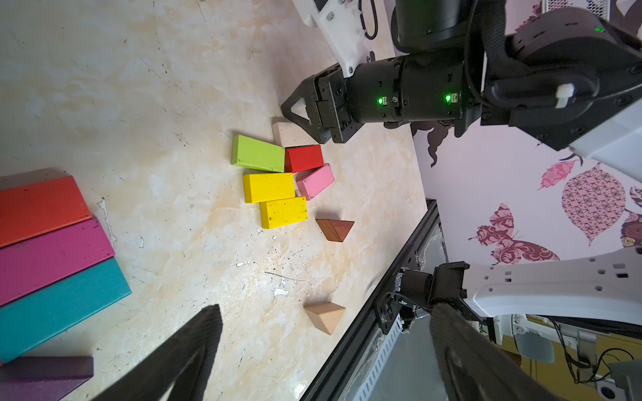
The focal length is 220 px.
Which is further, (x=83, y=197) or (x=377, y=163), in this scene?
(x=377, y=163)

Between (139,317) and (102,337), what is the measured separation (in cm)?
2.2

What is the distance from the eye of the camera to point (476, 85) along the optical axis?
177 millimetres

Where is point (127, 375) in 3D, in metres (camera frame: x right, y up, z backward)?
(-0.053, -0.046, -0.061)

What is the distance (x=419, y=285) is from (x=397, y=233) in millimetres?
113

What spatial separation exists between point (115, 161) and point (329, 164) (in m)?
0.24

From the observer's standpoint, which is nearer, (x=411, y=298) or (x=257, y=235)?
(x=257, y=235)

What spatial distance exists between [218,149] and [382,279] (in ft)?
1.23

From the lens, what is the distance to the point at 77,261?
0.15m

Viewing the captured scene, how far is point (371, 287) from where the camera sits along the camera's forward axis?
1.380ft

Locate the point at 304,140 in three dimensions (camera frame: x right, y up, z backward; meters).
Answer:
(-0.026, 0.066, -0.305)

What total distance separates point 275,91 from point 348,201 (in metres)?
0.20

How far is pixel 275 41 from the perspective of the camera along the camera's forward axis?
0.29 meters

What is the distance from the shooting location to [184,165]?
21.0cm

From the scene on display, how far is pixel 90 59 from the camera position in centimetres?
16.8

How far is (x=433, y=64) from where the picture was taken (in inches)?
7.29

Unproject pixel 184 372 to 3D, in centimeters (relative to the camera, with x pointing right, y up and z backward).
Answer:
(-5.1, -6.1, -8.1)

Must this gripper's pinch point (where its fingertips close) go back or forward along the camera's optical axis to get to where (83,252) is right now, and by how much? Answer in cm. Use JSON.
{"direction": "forward", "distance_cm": 5.5}

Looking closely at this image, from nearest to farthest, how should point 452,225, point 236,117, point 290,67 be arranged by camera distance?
1. point 236,117
2. point 290,67
3. point 452,225

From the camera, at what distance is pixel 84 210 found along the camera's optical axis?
5.95 inches

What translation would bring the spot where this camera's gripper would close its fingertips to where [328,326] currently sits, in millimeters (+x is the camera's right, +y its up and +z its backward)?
(7, -116, -200)

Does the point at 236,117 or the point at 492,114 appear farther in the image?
the point at 236,117

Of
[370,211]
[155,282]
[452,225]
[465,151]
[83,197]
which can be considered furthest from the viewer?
[452,225]

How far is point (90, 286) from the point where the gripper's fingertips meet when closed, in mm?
168

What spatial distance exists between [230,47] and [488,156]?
2.078 feet

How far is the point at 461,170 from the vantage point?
2.079 ft

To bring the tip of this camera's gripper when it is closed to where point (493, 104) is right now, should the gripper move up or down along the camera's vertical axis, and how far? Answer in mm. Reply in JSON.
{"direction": "up", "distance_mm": 111}
